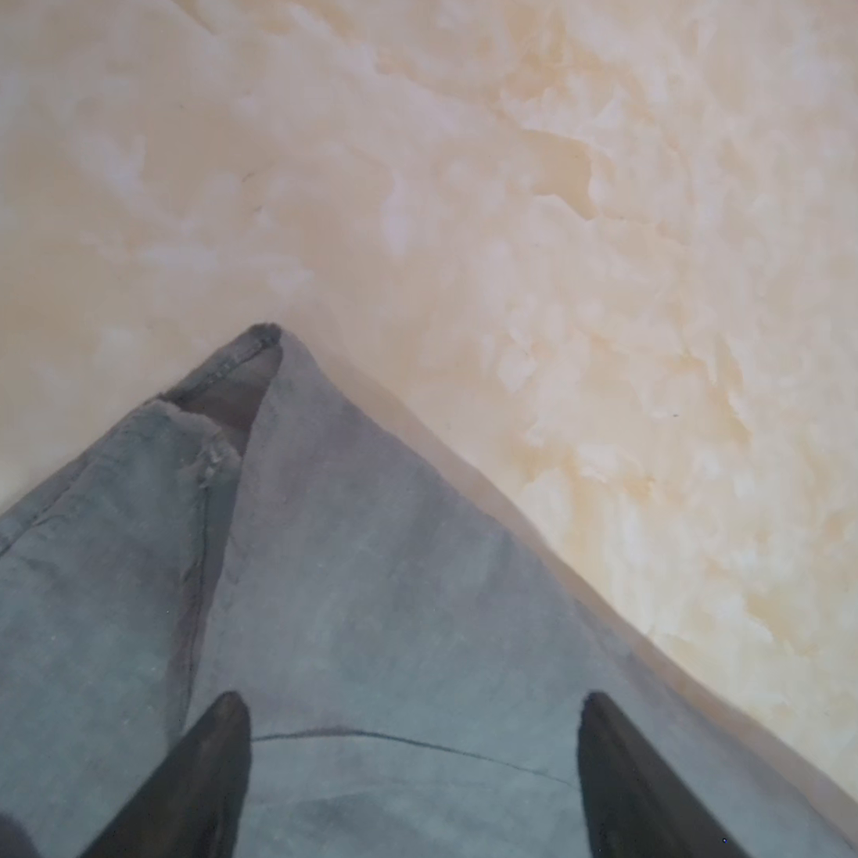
if the hand moves 0.04m straight ahead, does it still fall short of the grey cloth located at column 249, row 549
=> yes
Checking alignment with the grey cloth located at column 249, row 549: does the arm go left or right?
=> Left for the grey cloth located at column 249, row 549.
